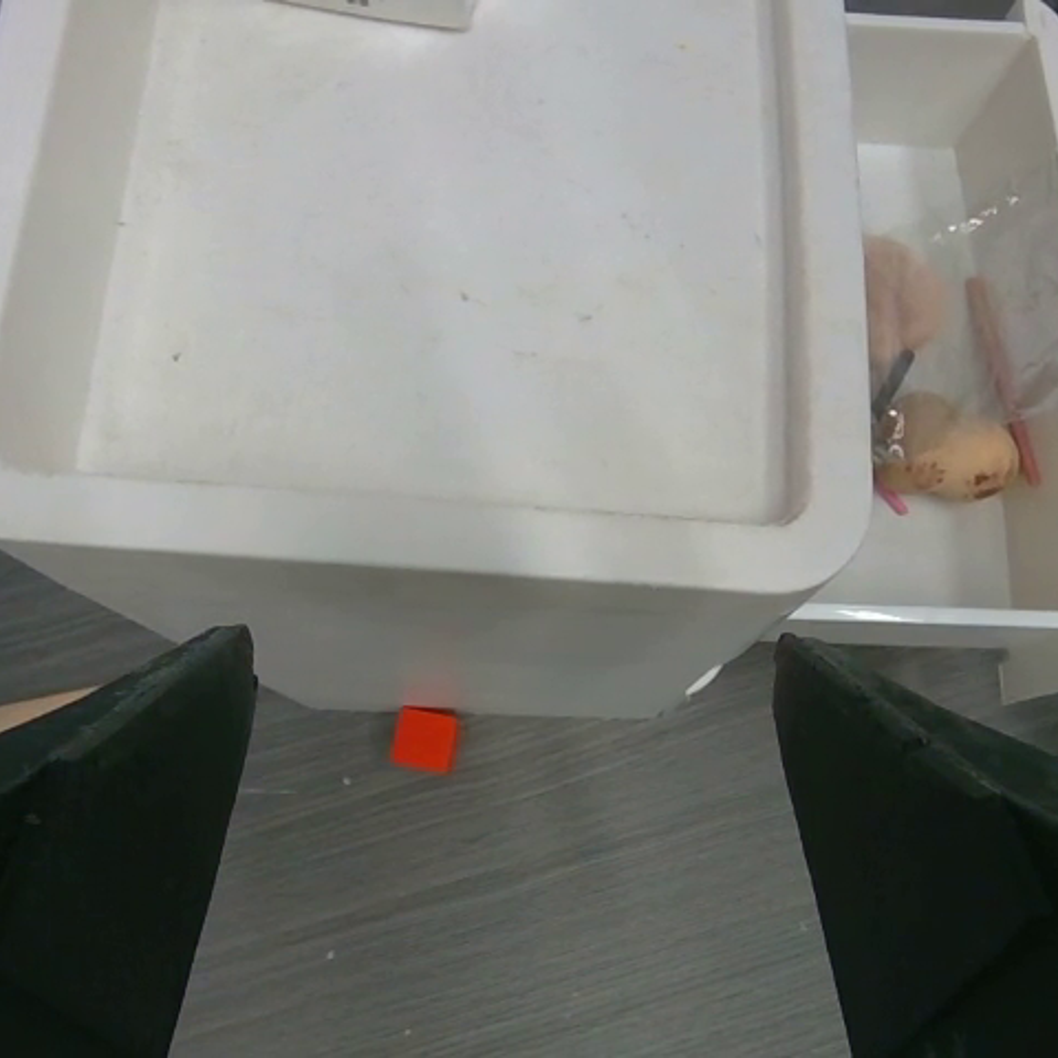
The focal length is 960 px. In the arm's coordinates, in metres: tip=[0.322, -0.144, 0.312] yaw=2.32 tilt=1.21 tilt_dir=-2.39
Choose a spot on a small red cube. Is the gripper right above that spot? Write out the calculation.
Small red cube: pixel (426, 726)
Where the gripper would land: (520, 795)
Gap right in the picture ≈ -0.041 m
Gap up in the picture ≈ 0.027 m
Picture right, in the arm's axes = (cos(yaw), sin(yaw)) = (cos(2.32), sin(2.32)) = (-0.681, 0.732)
Picture up, in the arm's axes = (-sin(yaw), cos(yaw)) = (-0.732, -0.681)
Move = gap right × picture right + gap up × picture up = -0.041 × (-0.681, 0.732) + 0.027 × (-0.732, -0.681) = (0.008, -0.048) m
Target = tip + move = (0.322, -0.144) + (0.008, -0.048) = (0.330, -0.192) m
Distance to move = √(0.008² + (-0.048)²) = 0.049 m
Lined up (within 0.02 m)? 0.049 ≥ 0.02, so no
